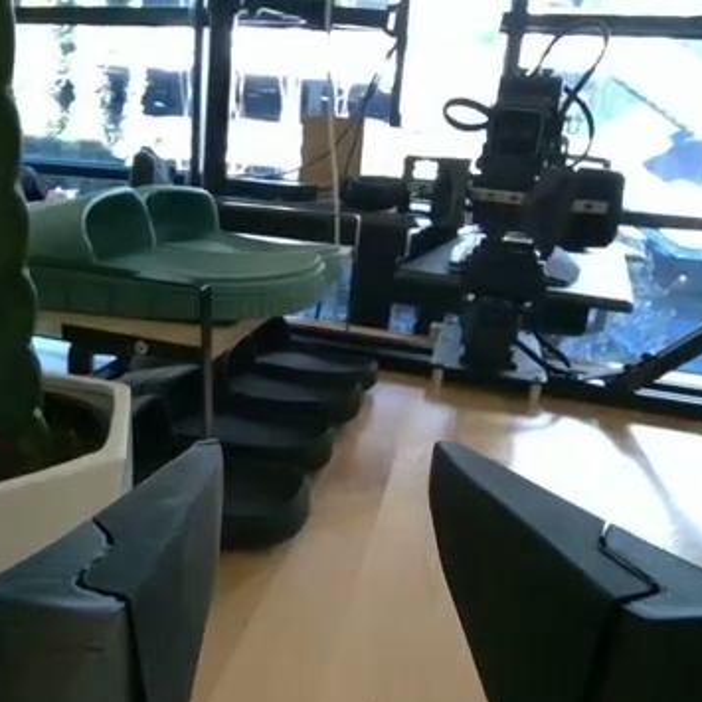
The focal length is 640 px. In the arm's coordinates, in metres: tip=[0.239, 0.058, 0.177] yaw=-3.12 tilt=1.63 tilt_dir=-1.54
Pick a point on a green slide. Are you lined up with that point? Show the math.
Green slide: at (84, 275)
Going straight down, the gripper lands: below the image
Error right in the image: about -0.116 m
Error up in the image: about 0.259 m
Image right, in the arm's axes = (cos(yaw), sin(yaw)) = (cos(-3.12), sin(-3.12)) = (-1.000, -0.022)
Image up, in the arm's axes = (-sin(yaw), cos(yaw)) = (0.022, -1.000)
Move = error right * image right + error up * image up = -0.116 * (-1.000, -0.022) + 0.259 * (0.022, -1.000) = (0.122, -0.256) m
Target = tip + move = (0.239, 0.058) + (0.122, -0.256) = (0.361, -0.198) m
Distance to move = sqrt(0.122^2 + (-0.256)^2) = 0.284 m
Lined up (within 0.02 m)? 0.284 >= 0.02, so no
